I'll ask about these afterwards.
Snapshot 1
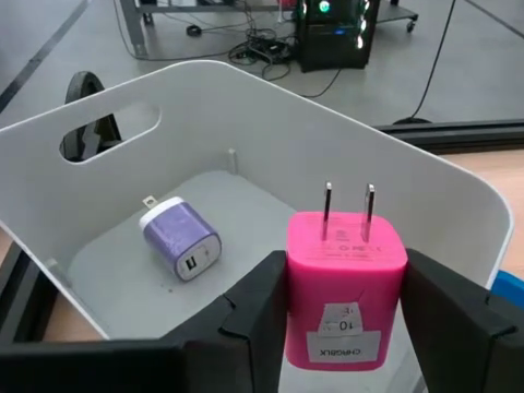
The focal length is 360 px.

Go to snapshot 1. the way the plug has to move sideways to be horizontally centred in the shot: right.
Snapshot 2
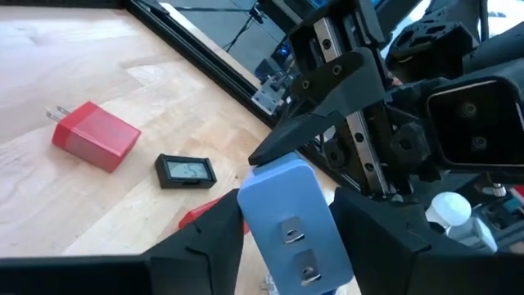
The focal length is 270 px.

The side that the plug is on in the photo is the left.
